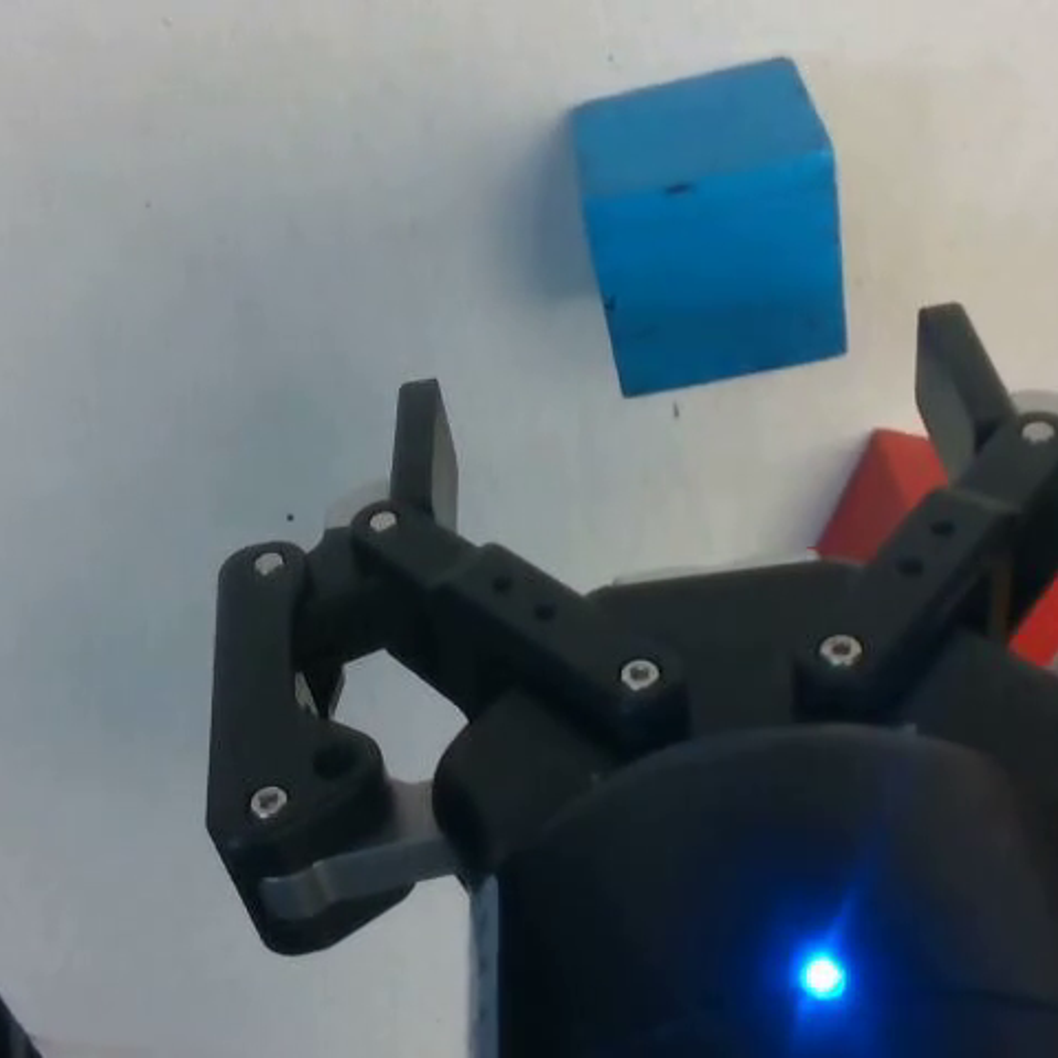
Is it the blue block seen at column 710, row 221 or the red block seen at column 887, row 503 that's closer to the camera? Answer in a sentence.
Depth-wise, of the blue block seen at column 710, row 221 and the red block seen at column 887, row 503, the nearer is the blue block.
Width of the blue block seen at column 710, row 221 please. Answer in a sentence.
The width of the blue block seen at column 710, row 221 is 2.0 in.
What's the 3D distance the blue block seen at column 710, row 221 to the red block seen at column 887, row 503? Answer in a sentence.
From the blue block seen at column 710, row 221 to the red block seen at column 887, row 503 it is 4.3 in.
